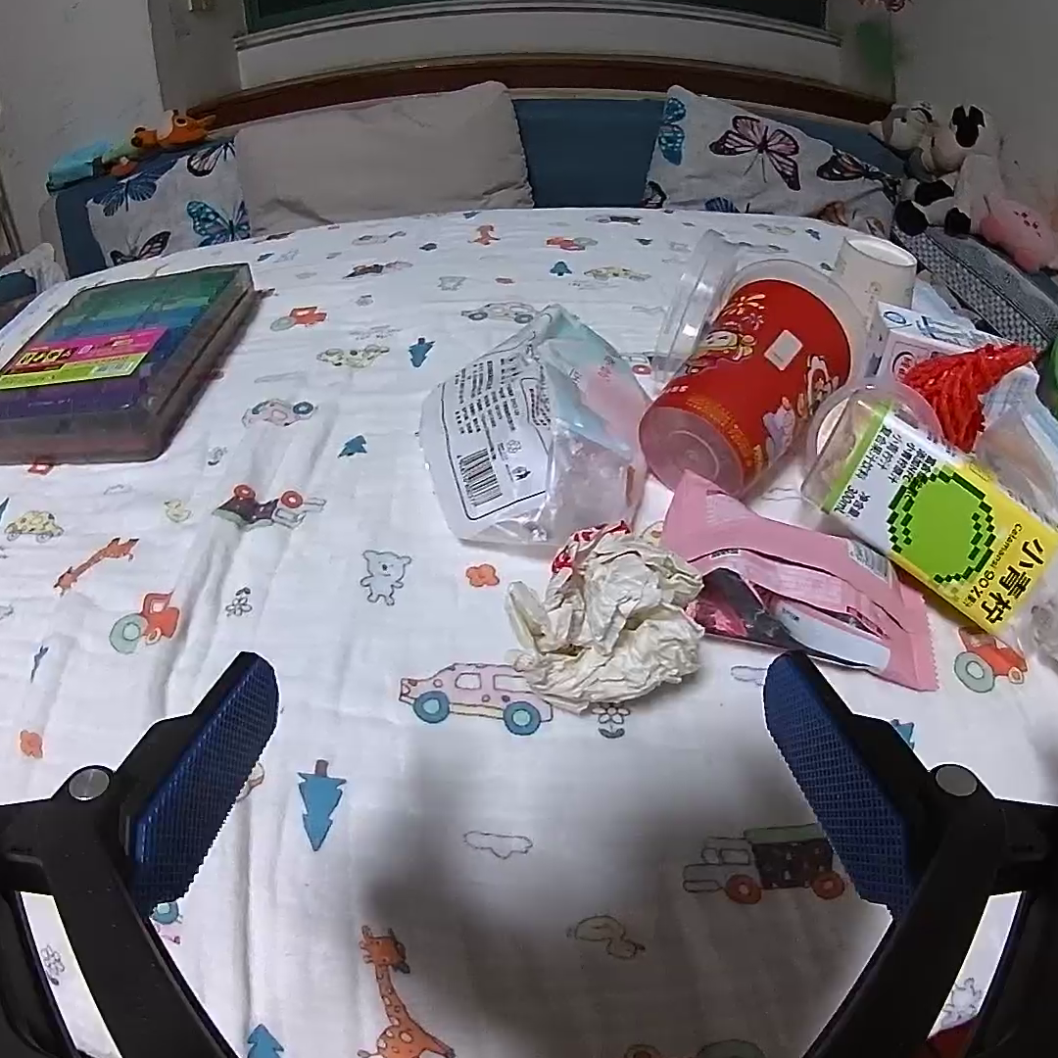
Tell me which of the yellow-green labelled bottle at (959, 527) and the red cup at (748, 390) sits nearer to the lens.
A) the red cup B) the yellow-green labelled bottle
B) the yellow-green labelled bottle
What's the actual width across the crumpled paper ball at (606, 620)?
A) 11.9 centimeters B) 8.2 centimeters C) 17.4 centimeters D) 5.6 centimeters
D) 5.6 centimeters
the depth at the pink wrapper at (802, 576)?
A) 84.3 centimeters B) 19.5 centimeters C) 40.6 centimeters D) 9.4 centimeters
B) 19.5 centimeters
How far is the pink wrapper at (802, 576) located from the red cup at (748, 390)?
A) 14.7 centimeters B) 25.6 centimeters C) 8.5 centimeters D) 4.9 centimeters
C) 8.5 centimeters
